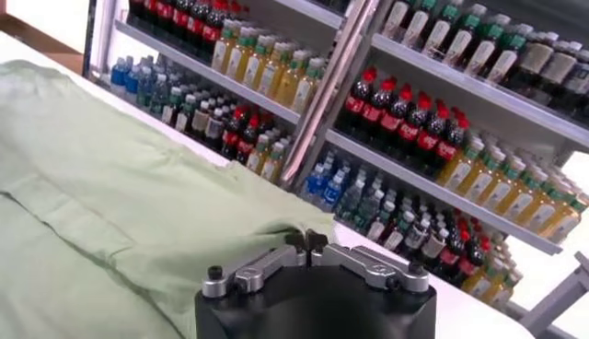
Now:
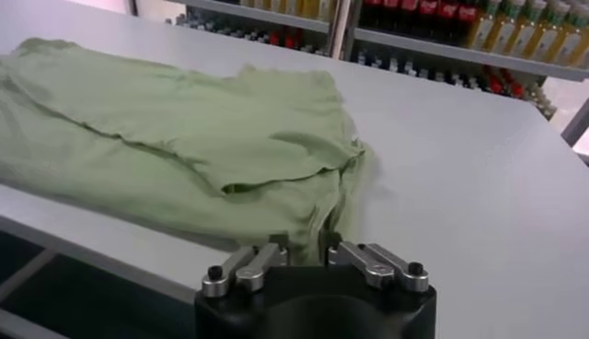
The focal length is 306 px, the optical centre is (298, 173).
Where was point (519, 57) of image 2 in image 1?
[492, 211]
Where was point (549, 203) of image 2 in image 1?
out of view
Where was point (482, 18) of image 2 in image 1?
[461, 160]
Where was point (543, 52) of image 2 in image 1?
[516, 213]
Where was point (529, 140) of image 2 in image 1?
out of view
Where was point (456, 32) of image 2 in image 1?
[433, 166]
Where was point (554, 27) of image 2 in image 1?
[530, 191]
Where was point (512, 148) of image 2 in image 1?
out of view
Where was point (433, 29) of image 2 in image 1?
[409, 156]
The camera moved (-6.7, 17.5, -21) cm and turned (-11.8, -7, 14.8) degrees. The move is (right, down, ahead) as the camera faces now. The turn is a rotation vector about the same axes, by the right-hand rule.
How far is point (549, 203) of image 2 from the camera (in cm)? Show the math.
Same point in image 1: out of view, so can't triangulate
Depth ≈ 35.4 cm
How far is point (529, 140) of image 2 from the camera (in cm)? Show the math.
Same point in image 1: out of view, so can't triangulate
Depth ≈ 47.3 cm
